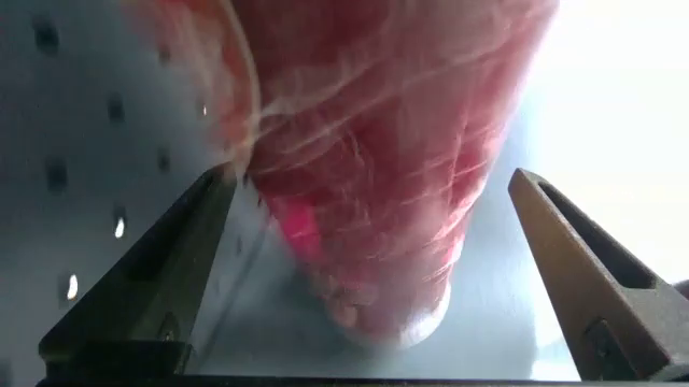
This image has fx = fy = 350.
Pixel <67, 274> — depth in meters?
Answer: 0.102 m
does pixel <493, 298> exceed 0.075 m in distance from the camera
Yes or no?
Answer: Yes
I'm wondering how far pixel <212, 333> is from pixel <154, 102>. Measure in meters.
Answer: 0.117 m
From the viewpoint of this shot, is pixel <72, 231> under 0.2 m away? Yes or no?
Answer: Yes
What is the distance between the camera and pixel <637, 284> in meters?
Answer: 0.080 m
